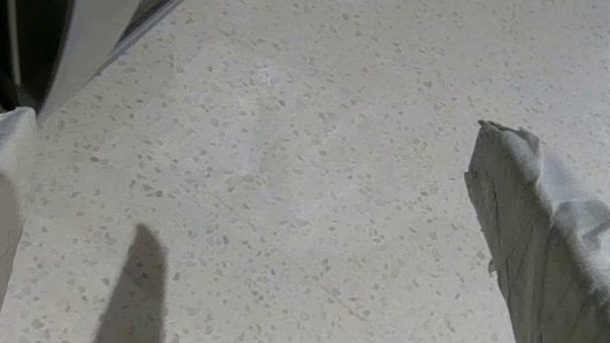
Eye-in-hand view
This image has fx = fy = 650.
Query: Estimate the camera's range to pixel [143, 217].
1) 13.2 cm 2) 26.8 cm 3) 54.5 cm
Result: 2
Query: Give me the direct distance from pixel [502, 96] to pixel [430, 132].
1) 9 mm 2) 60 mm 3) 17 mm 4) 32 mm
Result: 2
